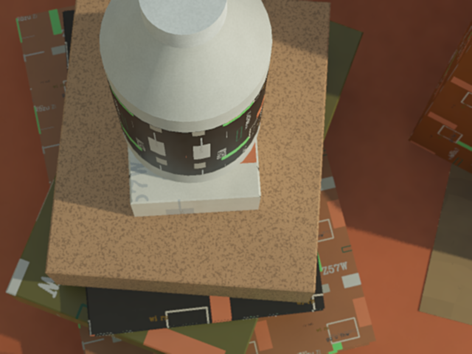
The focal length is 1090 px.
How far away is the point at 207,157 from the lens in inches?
17.89

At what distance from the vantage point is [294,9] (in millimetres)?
550

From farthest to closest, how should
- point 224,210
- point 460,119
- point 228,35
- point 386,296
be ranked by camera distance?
1. point 386,296
2. point 460,119
3. point 224,210
4. point 228,35

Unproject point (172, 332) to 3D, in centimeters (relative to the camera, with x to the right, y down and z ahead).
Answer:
(-3.3, 8.1, 56.3)

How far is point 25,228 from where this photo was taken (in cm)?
64.0

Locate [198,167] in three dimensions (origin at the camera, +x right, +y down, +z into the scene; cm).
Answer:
(-1.6, -0.4, 46.8)

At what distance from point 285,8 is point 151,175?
4.65 inches

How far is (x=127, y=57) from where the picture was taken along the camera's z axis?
39.1 cm

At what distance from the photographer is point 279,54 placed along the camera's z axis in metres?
0.544

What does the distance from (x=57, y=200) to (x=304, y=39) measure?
0.480ft

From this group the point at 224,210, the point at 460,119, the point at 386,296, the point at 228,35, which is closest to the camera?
the point at 228,35

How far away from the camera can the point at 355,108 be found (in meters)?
0.662

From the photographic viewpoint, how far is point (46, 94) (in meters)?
0.632

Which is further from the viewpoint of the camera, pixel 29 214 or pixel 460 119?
pixel 29 214

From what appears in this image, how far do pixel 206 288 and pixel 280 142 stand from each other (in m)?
0.080

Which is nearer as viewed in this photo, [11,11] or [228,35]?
[228,35]

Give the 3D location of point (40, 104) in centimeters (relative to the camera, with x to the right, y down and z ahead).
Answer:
(-11.3, -4.2, 63.0)

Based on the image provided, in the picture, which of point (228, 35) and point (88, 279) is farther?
point (88, 279)

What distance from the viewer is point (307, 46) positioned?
54.5 centimetres

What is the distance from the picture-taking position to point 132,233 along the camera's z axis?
0.521 meters

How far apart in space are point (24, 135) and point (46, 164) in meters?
0.040

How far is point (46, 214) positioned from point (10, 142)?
9.3cm

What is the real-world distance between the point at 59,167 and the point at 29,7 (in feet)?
0.594
